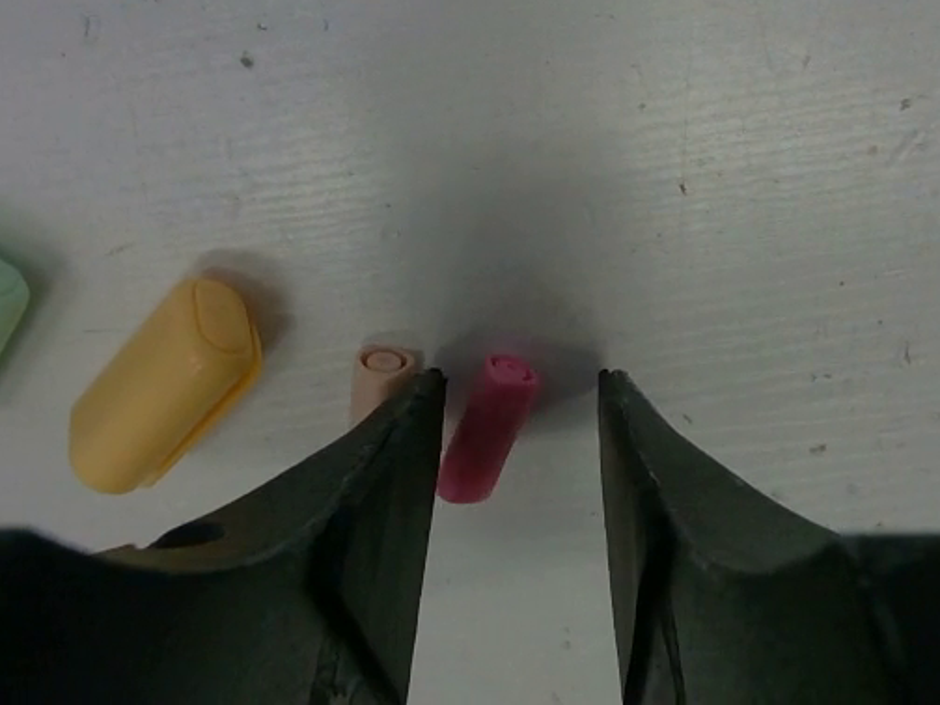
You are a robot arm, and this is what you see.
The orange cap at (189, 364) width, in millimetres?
22 millimetres.
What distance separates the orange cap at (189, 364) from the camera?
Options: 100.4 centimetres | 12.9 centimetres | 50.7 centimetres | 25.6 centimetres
12.9 centimetres
